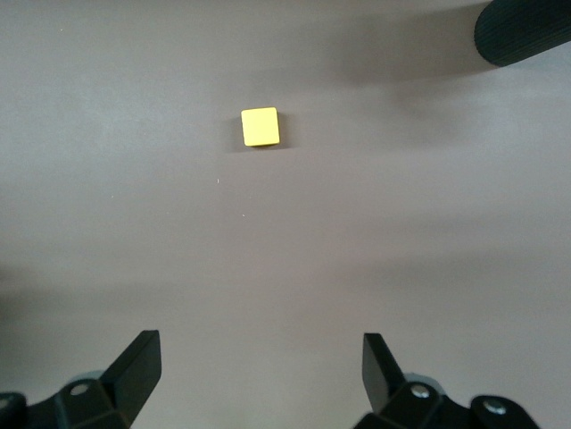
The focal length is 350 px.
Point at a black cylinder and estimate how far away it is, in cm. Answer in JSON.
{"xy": [525, 31], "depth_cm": 40.5}
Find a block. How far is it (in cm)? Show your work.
Location: (260, 126)
Opposite edges: (241, 129), (280, 125)
Size in pixels = √((280 - 241)² + (129 - 125)²) = 39 px
True size ≈ 5.4 cm
Depth = focal length · true size / size in pixels = 350 · 5.4 / 39 = 48.5 cm
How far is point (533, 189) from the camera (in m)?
0.554
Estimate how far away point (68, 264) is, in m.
0.573
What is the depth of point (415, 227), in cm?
56.4
